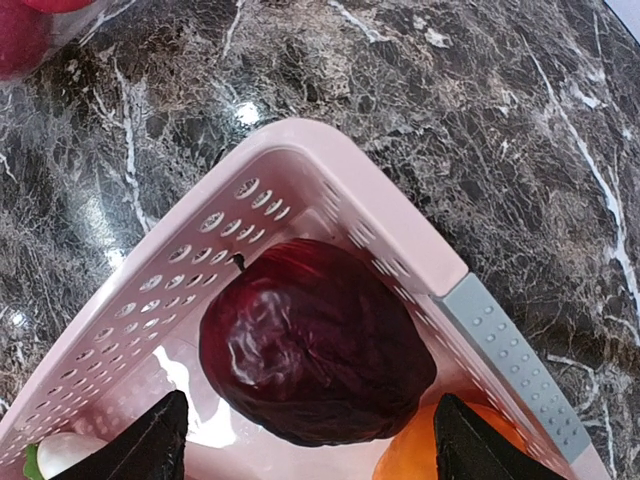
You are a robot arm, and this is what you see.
Fingertips to the orange at (x=420, y=460): how far in millimetres? Answer: 64
